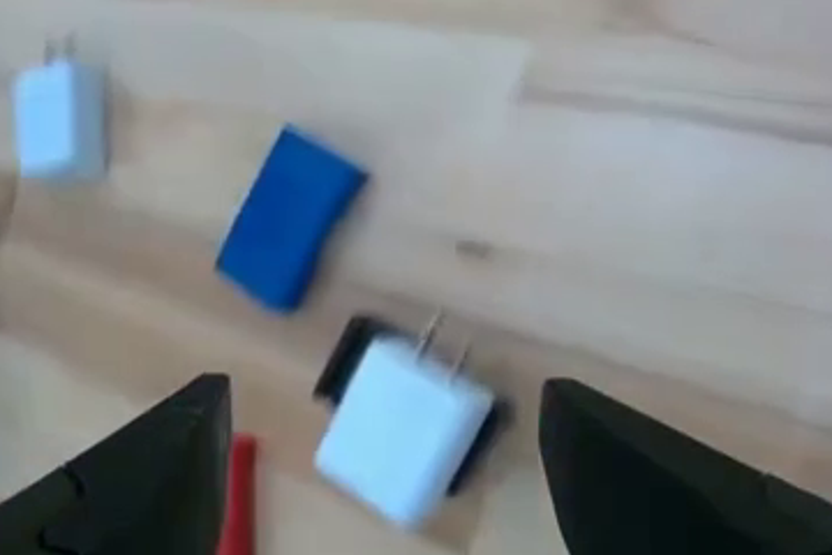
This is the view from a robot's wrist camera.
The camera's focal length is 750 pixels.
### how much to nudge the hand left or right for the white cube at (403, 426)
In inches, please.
Right by 0.6in.

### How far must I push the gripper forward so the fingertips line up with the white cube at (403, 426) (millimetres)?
101mm.

